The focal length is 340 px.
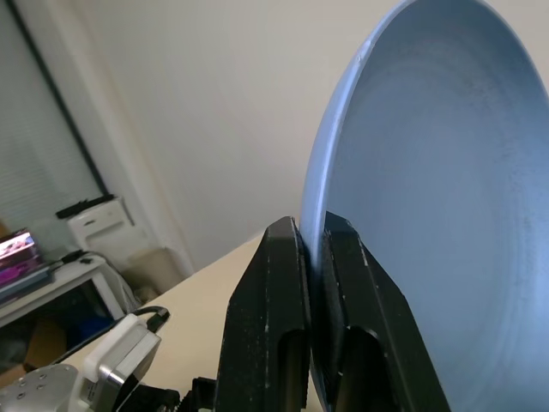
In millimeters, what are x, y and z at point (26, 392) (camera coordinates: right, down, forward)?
(-164, 125, 225)

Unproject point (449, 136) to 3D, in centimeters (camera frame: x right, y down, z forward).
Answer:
(8.2, -3.2, 15.4)

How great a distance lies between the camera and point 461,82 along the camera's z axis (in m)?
0.152

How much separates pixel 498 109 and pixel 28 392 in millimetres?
331

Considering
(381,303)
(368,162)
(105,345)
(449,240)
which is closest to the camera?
(381,303)

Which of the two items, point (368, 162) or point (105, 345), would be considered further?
point (105, 345)

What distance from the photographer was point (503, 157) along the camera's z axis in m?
0.177

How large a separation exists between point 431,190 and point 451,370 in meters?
0.080

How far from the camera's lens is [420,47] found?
0.129m

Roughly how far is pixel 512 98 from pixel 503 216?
0.200 feet

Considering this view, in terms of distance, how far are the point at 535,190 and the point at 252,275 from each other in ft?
0.616

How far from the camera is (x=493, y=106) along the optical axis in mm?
167

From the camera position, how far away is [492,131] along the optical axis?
0.561 feet

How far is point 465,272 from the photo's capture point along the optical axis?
0.163 metres

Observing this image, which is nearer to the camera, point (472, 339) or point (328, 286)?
point (328, 286)

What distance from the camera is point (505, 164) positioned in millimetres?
179

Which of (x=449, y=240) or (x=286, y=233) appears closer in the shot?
(x=286, y=233)

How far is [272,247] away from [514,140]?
171 millimetres

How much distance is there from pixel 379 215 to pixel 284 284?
74 mm

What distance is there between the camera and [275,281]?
66mm

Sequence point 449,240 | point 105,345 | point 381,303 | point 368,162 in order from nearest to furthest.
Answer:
1. point 381,303
2. point 368,162
3. point 449,240
4. point 105,345

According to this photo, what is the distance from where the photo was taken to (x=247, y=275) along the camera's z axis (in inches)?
2.71

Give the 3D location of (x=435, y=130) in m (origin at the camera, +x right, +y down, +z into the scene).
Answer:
(0.072, -0.033, 0.148)
